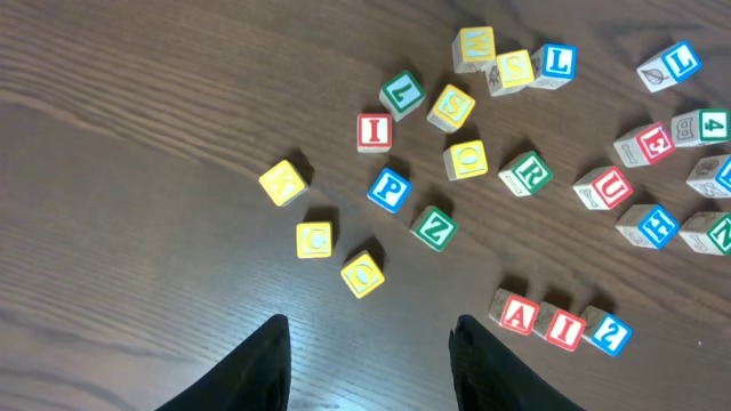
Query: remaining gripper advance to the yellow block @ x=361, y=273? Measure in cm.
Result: 19.7 centimetres
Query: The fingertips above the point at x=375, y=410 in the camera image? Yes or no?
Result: yes
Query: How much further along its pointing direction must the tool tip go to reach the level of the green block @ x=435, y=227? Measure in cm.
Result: 21.7 centimetres
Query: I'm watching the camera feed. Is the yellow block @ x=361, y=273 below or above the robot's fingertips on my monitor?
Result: above
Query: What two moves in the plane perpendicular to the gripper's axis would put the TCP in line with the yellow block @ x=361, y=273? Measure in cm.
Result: left: 0.6 centimetres / down: 12.5 centimetres
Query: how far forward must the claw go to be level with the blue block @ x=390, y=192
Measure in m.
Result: 0.229 metres
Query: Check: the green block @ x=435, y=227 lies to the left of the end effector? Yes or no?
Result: no
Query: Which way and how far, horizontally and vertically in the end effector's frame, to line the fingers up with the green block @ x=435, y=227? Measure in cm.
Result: right: 6.0 centimetres / down: 9.0 centimetres
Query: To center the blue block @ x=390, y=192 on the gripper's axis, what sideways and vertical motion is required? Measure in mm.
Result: right: 19 millimetres / down: 61 millimetres
